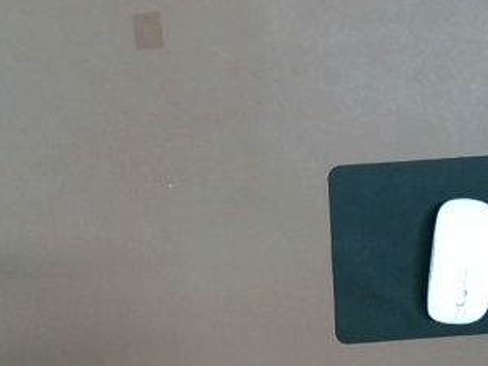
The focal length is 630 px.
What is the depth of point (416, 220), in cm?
56.0
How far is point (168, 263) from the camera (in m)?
0.562
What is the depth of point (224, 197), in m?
0.554
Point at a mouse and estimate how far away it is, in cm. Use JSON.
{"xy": [467, 231], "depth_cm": 55.0}
